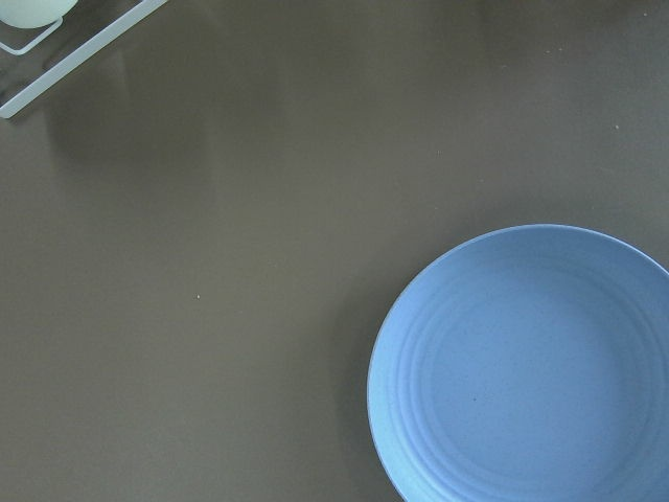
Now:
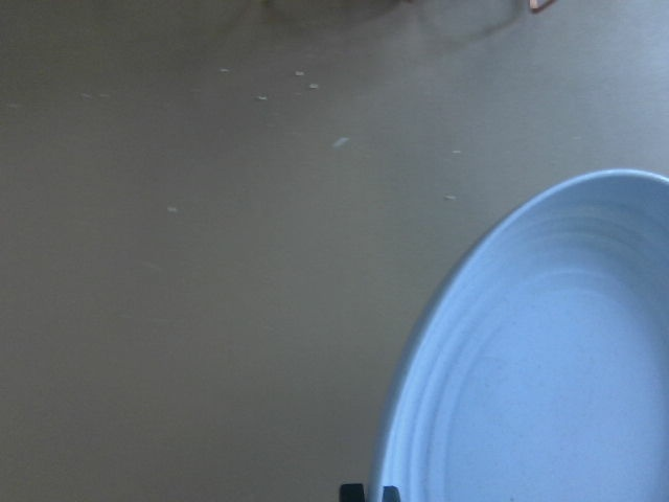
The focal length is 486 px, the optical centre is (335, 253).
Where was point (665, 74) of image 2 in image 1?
out of view
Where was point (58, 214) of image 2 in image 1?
[532, 136]
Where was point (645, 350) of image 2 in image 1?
out of view
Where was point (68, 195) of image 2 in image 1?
[538, 122]
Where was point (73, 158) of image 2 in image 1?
[539, 96]
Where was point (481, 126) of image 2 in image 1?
out of view
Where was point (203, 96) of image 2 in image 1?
[626, 37]
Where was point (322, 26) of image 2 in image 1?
out of view
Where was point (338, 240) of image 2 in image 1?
out of view
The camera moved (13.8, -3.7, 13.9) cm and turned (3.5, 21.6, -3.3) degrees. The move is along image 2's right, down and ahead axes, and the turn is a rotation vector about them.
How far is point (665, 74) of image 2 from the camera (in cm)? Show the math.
Match in image 1: out of view, so can't triangulate
Depth ~ 34.2 cm
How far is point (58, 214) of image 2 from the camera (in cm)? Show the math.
Match in image 1: (532, 136)
Lens distortion: small
Without the rotation = (532, 136) rotated by (-3.5, -21.6, 3.3) degrees = (343, 180)
Parallax in x = 343 - 58 = 285 px
Pixels from centre = 343 - 335 = 8 px
Depth = (focal length * move right - pixels from centre * move ahead) / parallax = (486 * 13.8 - 8 * 13.9) / 285 = (6706.8 - 111.2) / 285 = 6595.6 / 285 = 23.1 cm
